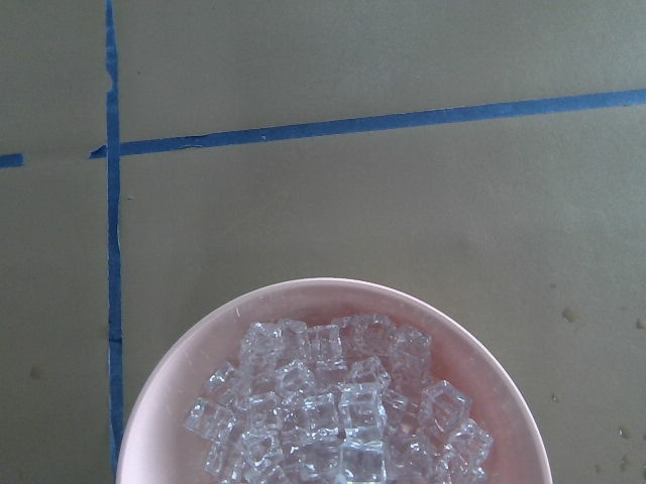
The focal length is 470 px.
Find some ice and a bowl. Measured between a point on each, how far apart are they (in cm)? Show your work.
Ice: at (361, 458), depth ≈ 26.1 cm
Bowl: at (159, 453), depth ≈ 25.6 cm
Difference in the image plane ≈ 11.1 cm
Depth difference = 26.1 − 25.6 = 0.5 cm
Distance = √(difference in the image plane² + depth difference²) = √(11.1² + 0.5²) = 11.1 cm
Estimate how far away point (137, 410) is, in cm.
22.9
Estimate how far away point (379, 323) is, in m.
0.260
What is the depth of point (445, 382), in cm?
26.7
